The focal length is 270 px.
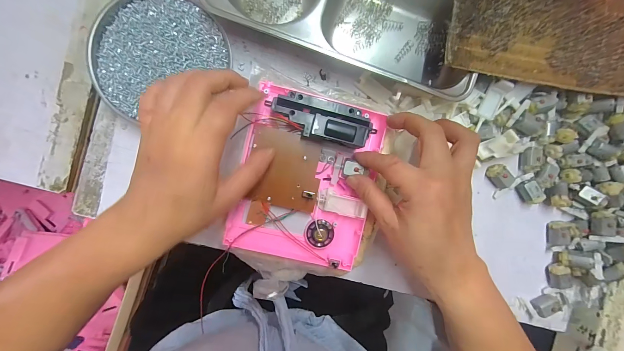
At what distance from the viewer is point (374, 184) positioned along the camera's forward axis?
244 mm

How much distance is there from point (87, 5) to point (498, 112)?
1.470 feet

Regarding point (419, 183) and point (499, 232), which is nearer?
point (419, 183)

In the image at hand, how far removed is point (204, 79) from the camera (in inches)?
7.87

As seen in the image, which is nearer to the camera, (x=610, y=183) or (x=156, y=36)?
(x=156, y=36)

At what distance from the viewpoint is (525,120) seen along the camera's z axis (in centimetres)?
28.9

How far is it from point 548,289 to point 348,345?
0.256m

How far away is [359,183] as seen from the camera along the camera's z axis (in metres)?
0.250

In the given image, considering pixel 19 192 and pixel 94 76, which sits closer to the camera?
pixel 94 76

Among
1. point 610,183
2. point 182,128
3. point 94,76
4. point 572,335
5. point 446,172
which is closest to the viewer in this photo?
point 182,128

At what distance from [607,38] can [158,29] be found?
46.5 centimetres

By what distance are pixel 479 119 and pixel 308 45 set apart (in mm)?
205

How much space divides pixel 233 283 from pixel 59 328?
0.179 metres

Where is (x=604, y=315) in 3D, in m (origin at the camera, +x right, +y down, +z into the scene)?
(0.355, 0.170, 0.322)

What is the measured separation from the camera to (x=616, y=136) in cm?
30.5

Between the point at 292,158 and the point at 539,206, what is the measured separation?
1.018 feet

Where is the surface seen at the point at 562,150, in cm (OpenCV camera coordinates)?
(28.5, -2.9, 30.3)

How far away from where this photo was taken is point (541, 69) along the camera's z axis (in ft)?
0.891

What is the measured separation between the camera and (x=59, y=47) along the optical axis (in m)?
0.271

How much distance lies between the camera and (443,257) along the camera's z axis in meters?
0.204

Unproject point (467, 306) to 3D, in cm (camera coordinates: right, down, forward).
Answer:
(12.3, 10.4, 20.9)

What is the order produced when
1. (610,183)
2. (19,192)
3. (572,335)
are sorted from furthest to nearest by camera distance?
(19,192) → (572,335) → (610,183)

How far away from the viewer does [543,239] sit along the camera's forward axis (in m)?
0.325
